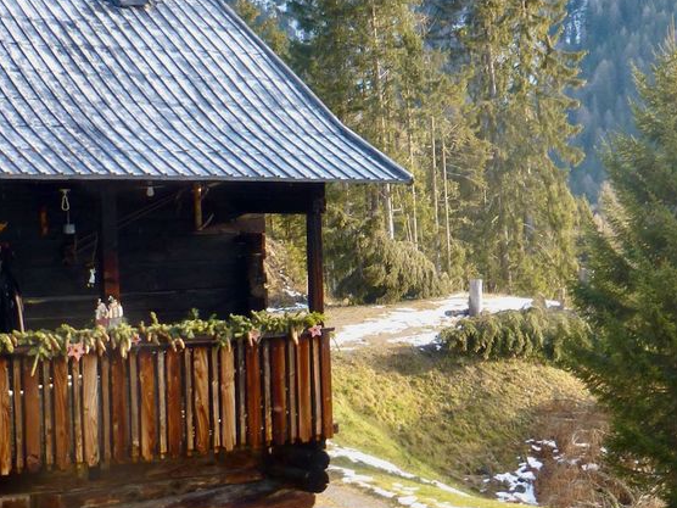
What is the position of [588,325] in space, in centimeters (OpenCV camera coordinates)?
(549, 158, 2981)

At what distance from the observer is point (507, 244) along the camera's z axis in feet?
149

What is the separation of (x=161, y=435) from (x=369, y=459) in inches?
551

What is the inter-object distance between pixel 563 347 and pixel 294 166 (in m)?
13.7

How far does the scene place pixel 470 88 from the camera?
5168 cm

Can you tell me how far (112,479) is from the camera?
47.6 feet

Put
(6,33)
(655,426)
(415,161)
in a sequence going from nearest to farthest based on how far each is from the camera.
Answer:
(6,33) → (655,426) → (415,161)

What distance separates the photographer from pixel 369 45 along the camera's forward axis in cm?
4014

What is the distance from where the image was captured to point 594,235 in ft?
90.5

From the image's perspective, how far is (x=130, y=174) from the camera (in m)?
13.5

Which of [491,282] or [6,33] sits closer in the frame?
[6,33]

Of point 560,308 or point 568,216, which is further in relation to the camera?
point 568,216

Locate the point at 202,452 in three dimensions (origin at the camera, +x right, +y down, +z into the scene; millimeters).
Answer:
(-1375, 2012, 14057)

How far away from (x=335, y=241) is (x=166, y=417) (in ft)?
78.7

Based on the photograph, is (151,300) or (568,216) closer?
(151,300)

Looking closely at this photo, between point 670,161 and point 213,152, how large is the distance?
14.2 metres

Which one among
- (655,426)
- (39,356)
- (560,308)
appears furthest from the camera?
(560,308)

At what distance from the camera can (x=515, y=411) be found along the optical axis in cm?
3233

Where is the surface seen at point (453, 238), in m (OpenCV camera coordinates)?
(4.13, -0.57, 48.84)

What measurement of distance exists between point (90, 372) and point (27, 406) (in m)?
0.68

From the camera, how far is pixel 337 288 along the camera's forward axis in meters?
38.8

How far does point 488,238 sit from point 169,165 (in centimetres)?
3252

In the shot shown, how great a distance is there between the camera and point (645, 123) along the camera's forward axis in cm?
2680
